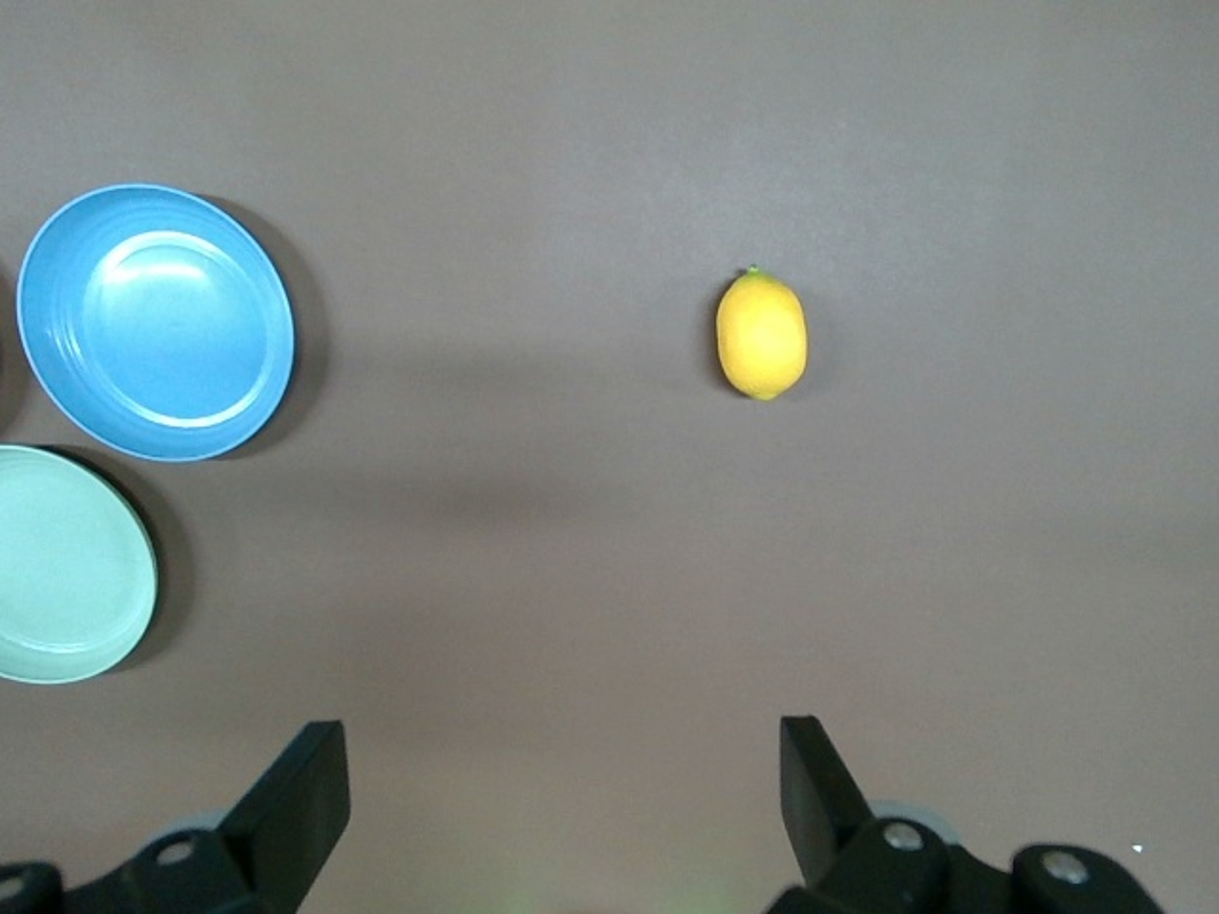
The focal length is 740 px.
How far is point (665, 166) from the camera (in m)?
0.521
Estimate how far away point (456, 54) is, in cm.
50.7
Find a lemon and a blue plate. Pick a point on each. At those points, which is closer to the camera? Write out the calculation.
Lemon: at (759, 318), depth ≈ 49.1 cm
Blue plate: at (155, 315), depth ≈ 54.4 cm
Depths: 49.1 < 54.4
Closer to the camera: lemon
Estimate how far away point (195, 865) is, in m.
0.100
